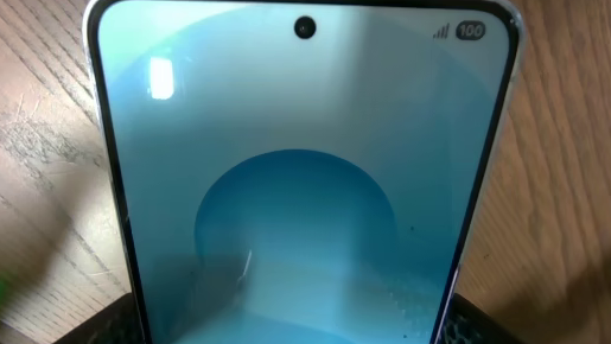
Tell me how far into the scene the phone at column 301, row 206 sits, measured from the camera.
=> approx. 7.5cm
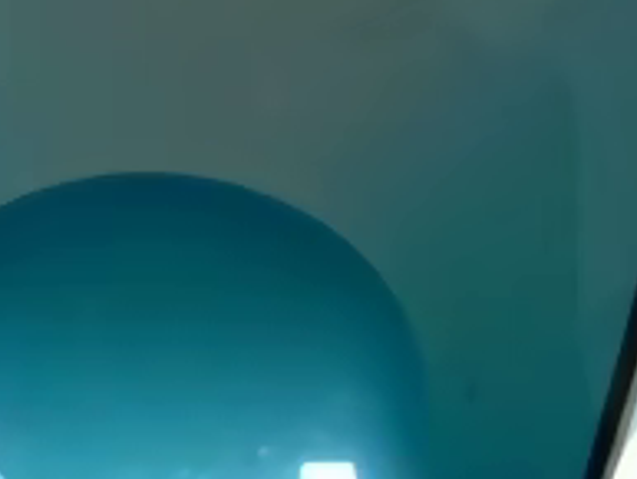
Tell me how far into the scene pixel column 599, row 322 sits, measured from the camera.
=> approx. 8.1cm
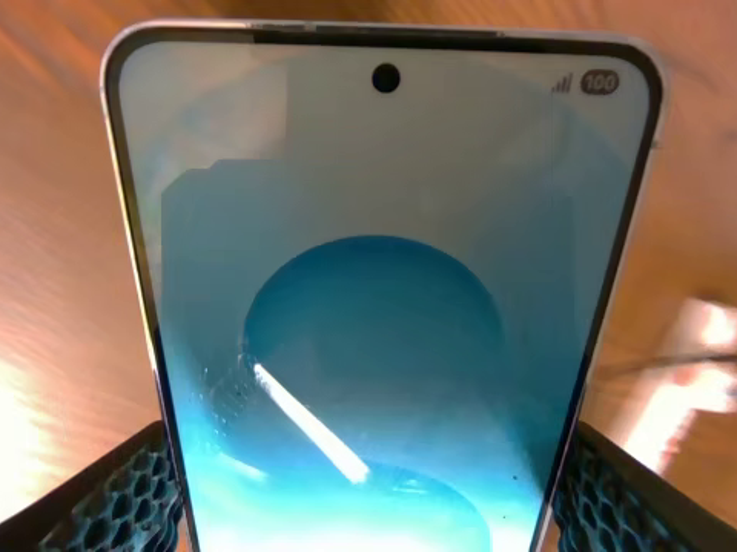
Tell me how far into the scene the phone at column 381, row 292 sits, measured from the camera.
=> approx. 7.5cm
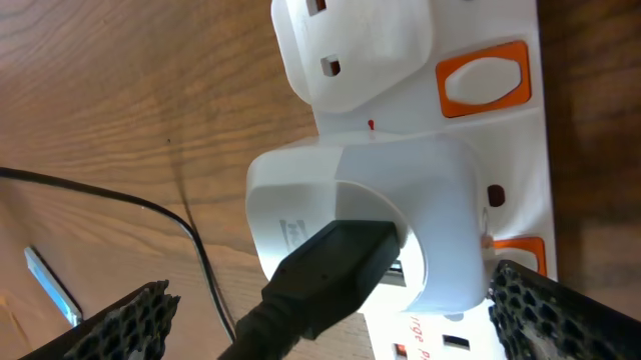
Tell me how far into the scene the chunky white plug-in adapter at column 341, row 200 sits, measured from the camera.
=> approx. 7.5cm
